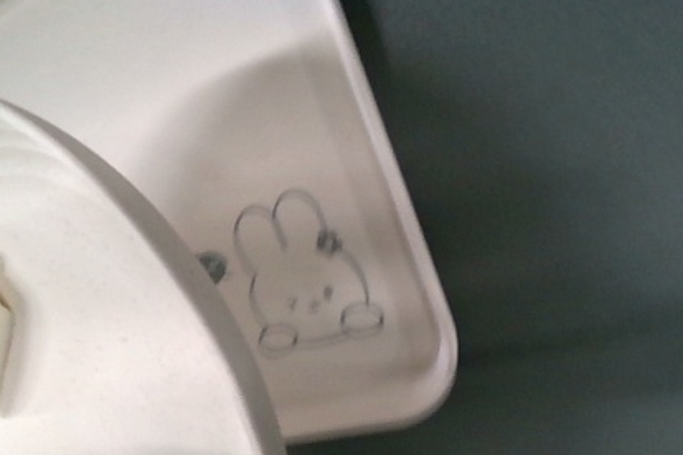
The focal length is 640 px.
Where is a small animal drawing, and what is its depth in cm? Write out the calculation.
Pixel: (307, 294)
Endpoints: (288, 192), (324, 343)
Apparent size = sqrt((324 - 288)**2 + (343 - 192)**2) = 155 px
Physical size ~ 6.2 cm
Depth = focal length * physical size / apparent size = 640 * 6.2 / 155 = 25.6 cm
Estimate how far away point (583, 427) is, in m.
0.234
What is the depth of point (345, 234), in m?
0.240
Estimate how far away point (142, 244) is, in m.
0.134
